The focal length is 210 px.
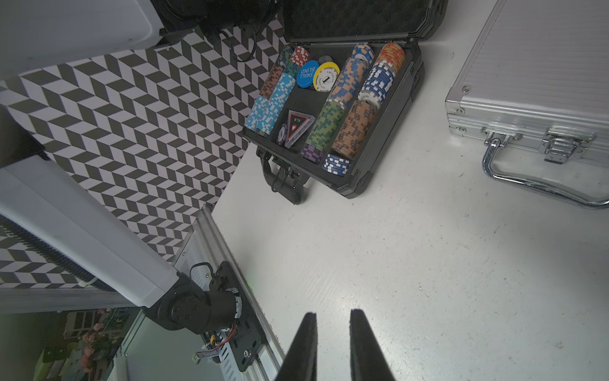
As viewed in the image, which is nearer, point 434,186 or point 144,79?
point 434,186

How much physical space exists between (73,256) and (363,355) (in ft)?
1.071

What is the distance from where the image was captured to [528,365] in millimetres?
175

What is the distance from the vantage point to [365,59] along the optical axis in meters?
0.305

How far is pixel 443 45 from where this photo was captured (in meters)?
0.308

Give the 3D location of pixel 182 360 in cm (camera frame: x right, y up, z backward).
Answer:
(-24.4, -31.7, -42.7)

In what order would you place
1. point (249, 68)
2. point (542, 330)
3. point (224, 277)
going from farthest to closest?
1. point (249, 68)
2. point (224, 277)
3. point (542, 330)

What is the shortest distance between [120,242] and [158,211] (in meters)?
0.291

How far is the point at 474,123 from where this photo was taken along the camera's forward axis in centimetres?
22.8

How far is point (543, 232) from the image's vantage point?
0.636 ft

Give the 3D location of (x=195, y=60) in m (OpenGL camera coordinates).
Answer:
(-0.214, 0.239, -0.432)

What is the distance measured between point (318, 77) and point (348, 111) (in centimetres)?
12.1

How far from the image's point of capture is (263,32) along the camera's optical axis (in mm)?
479

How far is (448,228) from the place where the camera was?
0.782 feet

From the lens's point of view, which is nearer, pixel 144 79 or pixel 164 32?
pixel 164 32

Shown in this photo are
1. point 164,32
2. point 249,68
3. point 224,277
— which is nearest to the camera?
point 164,32

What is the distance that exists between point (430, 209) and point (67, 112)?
580mm

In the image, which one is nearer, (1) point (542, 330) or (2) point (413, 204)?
(1) point (542, 330)

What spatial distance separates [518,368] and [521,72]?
24.5cm

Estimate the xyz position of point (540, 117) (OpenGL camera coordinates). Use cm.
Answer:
(19.9, 5.8, -17.7)

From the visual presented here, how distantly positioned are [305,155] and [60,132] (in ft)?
1.400

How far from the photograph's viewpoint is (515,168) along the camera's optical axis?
22.0cm

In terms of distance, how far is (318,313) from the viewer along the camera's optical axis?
0.299m
